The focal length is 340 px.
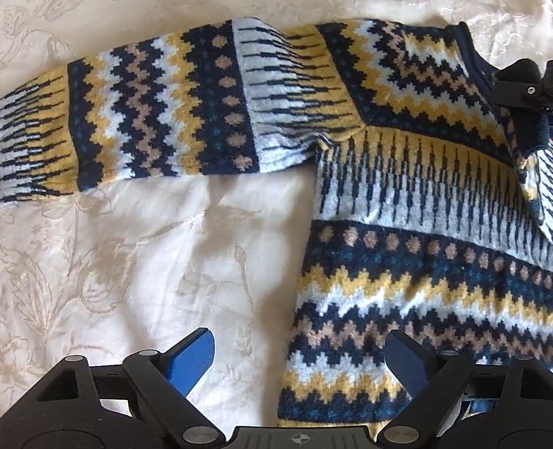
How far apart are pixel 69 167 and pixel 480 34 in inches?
16.51

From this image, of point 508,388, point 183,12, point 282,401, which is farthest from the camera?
point 183,12

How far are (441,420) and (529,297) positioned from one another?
0.25 metres

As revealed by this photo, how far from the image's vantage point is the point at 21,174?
8.35 inches

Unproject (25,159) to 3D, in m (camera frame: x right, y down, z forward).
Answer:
(-0.200, -0.057, 0.214)

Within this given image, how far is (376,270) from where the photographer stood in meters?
0.23

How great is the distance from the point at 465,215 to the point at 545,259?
10.5 cm

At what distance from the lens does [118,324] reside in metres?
0.21

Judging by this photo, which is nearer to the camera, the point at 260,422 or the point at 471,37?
the point at 260,422

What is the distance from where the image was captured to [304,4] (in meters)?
0.27

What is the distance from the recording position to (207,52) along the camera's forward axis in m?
0.24

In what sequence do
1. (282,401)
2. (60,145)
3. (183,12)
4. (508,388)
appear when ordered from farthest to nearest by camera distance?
(183,12) > (60,145) > (282,401) > (508,388)

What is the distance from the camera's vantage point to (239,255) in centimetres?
23.0

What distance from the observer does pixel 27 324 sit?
0.19m

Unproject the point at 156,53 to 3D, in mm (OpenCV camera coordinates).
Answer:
(-98, -140, 239)

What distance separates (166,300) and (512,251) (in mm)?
277

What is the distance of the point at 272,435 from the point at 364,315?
0.18 m

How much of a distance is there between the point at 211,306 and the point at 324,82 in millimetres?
190

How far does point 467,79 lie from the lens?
0.873 ft

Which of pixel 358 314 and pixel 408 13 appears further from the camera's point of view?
pixel 408 13

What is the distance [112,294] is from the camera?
0.21 m

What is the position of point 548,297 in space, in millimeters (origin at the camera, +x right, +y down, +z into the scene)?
(246, 60, 231)

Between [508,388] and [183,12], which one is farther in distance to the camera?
[183,12]
